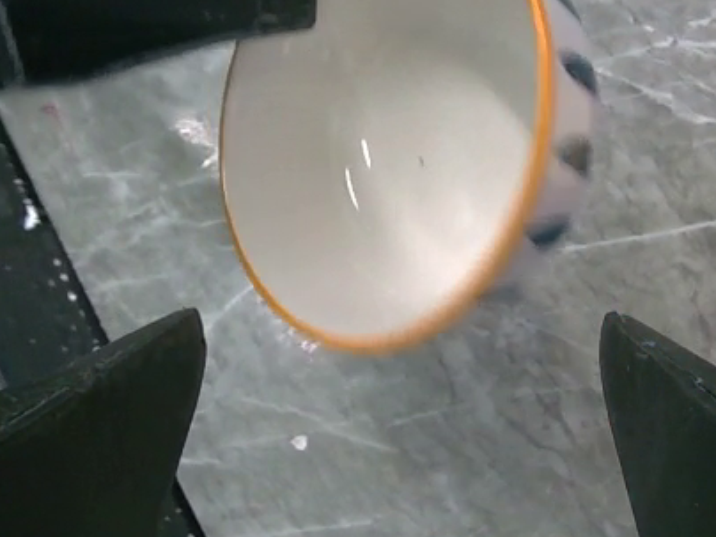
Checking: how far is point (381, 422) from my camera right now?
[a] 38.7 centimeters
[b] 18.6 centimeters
[a] 38.7 centimeters
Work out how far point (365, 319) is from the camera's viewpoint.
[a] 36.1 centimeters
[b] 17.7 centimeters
[b] 17.7 centimeters
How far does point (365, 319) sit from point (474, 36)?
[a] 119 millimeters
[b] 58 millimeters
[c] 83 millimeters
[c] 83 millimeters
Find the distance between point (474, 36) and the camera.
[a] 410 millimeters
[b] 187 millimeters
[b] 187 millimeters
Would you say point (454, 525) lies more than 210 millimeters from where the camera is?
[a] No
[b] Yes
[b] Yes
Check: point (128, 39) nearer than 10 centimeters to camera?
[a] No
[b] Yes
[a] No
